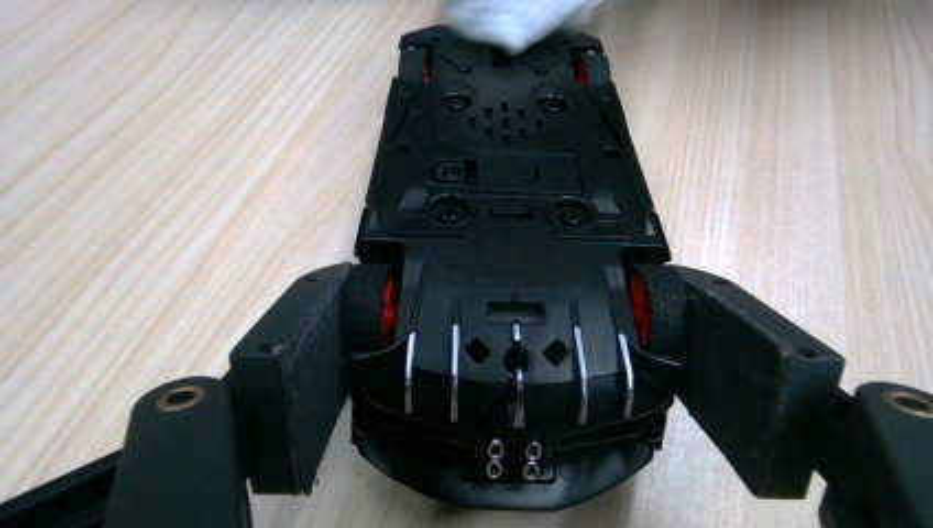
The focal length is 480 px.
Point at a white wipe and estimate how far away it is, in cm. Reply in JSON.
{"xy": [502, 23], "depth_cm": 13.7}
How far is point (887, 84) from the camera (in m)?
0.181
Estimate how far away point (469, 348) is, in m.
0.078
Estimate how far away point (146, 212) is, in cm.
15.7
